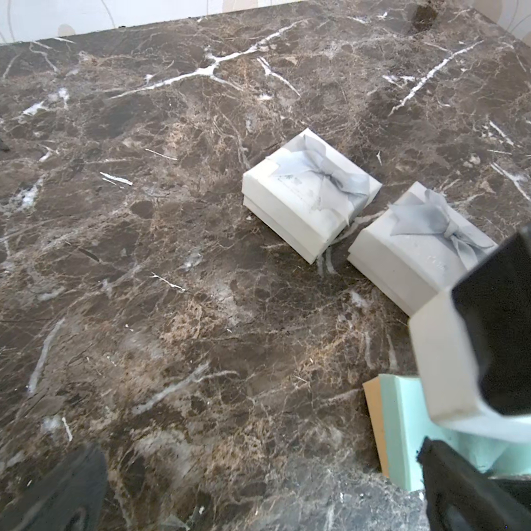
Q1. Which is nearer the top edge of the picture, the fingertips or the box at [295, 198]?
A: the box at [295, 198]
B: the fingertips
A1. A

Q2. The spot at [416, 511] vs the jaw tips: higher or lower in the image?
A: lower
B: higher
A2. A

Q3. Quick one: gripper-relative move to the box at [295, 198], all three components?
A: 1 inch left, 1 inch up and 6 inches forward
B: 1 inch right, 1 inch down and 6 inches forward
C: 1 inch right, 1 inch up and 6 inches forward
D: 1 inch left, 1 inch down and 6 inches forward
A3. C

